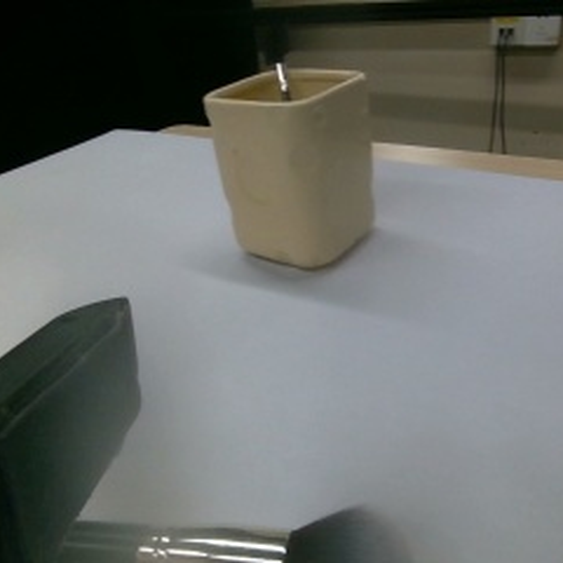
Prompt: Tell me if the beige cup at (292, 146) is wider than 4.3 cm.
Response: yes

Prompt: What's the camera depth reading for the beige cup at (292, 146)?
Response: 28 cm

